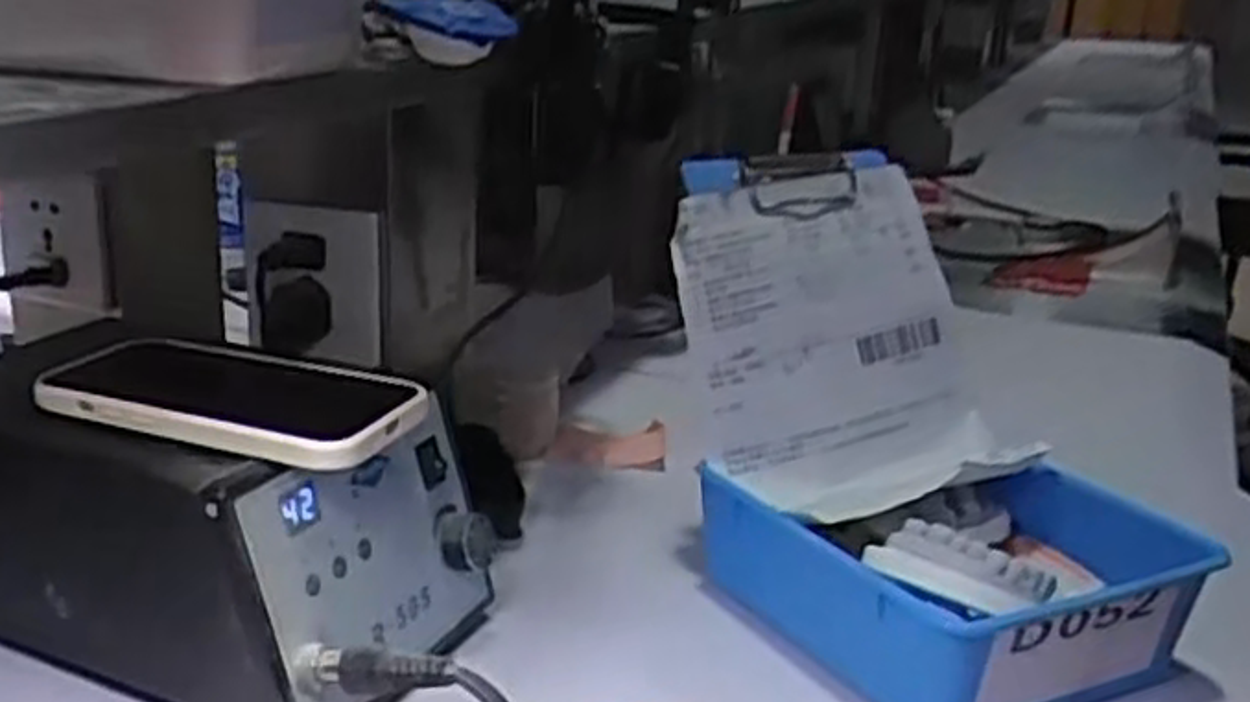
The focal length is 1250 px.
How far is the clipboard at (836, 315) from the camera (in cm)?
59.3
